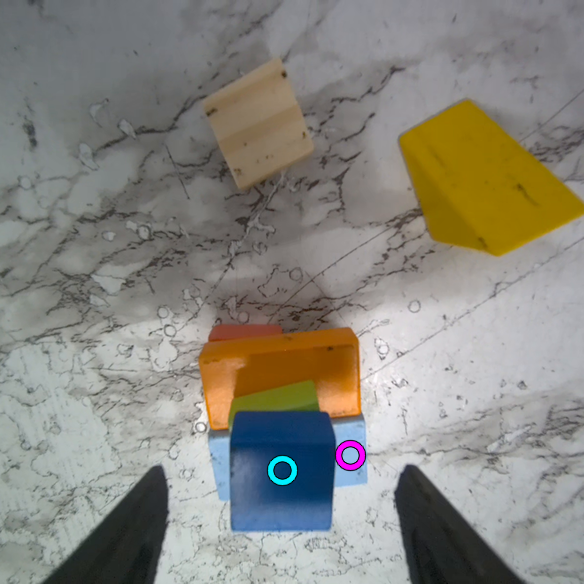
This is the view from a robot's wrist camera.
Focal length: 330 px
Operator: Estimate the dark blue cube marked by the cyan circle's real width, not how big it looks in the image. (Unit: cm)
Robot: 3.0
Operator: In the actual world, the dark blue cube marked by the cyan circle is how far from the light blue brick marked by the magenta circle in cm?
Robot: 4.6
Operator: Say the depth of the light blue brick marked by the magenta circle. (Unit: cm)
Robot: 12.7
